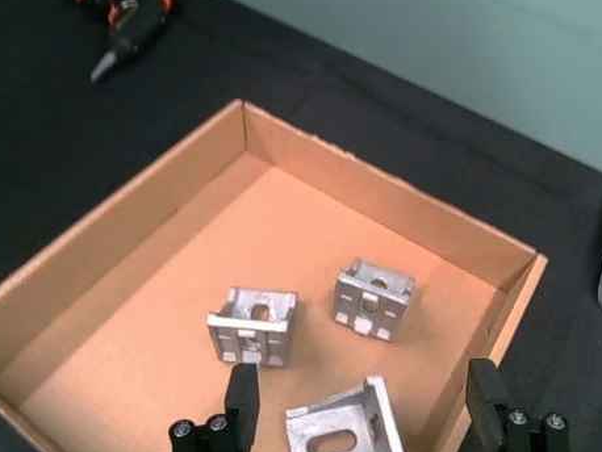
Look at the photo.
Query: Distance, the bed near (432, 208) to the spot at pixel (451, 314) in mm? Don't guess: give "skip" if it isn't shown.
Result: skip
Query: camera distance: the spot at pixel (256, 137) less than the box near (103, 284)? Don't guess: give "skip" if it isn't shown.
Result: No.
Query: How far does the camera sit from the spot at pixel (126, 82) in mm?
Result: Its depth is about 390 millimetres.
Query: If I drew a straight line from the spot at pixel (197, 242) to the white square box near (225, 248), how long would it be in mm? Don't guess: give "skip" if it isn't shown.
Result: skip
